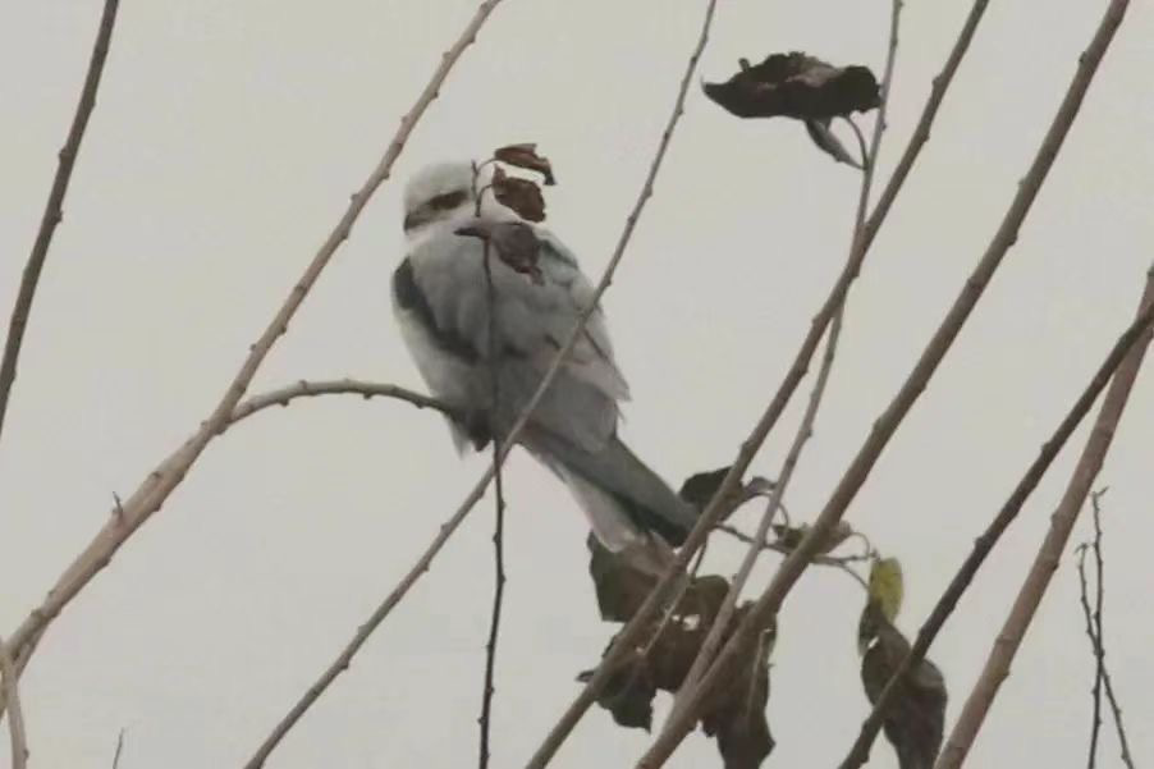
Operator: Teleop here, how wide is the perching bird at (523, 351) so I can set the jaws in feet? Format: JSON
Robot: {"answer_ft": 0.4}
Operator: What depth does the camera see the perching bird at (523, 351) at in feet? Format: JSON
Robot: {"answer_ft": 7.1}
